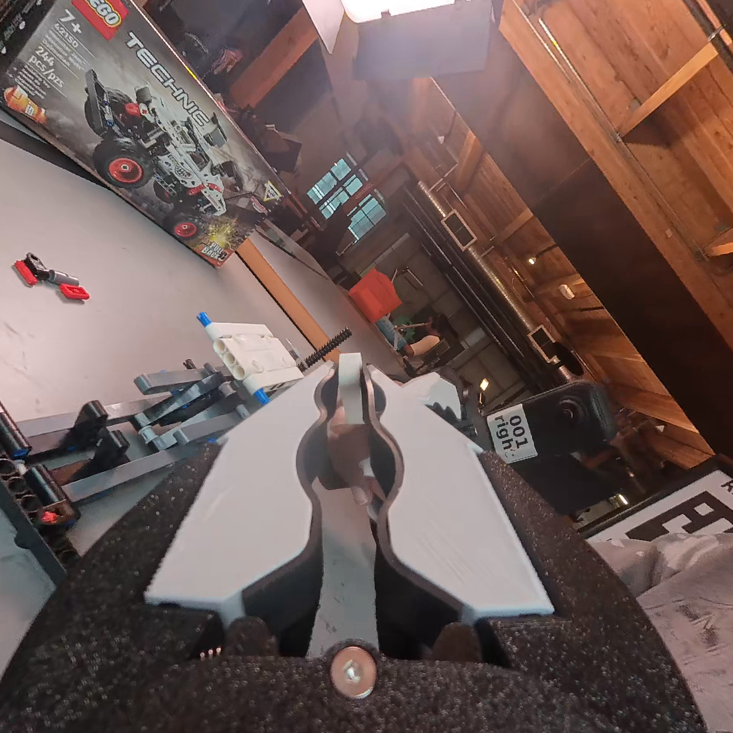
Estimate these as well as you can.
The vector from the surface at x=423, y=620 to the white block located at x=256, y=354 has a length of 17 cm.
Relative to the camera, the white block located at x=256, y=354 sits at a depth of 21 cm.
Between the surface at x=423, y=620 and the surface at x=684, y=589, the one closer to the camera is the surface at x=423, y=620.
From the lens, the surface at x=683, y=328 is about 382 cm away.
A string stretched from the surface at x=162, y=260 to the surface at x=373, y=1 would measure 51 cm.
